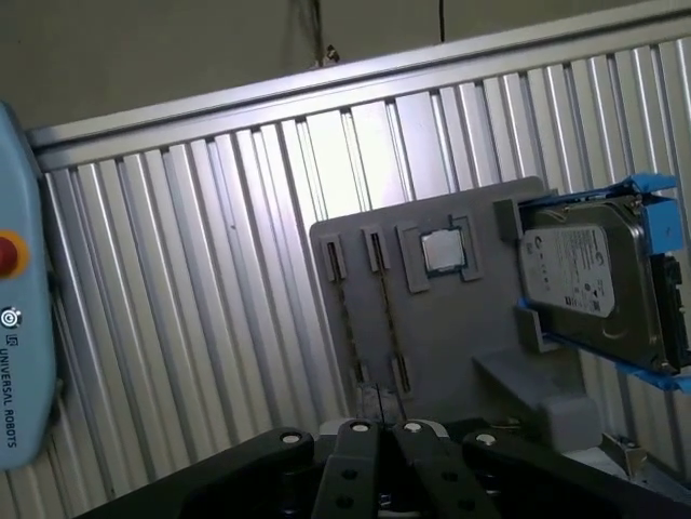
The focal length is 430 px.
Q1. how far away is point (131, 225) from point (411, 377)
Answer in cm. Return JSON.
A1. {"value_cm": 27.3}

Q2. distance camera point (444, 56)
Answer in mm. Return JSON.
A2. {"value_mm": 364}

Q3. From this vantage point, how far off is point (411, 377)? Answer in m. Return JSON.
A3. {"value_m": 0.358}

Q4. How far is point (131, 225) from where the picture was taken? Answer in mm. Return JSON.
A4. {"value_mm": 366}

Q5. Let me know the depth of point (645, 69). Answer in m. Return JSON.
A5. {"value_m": 0.371}

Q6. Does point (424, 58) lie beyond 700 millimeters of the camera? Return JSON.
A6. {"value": false}

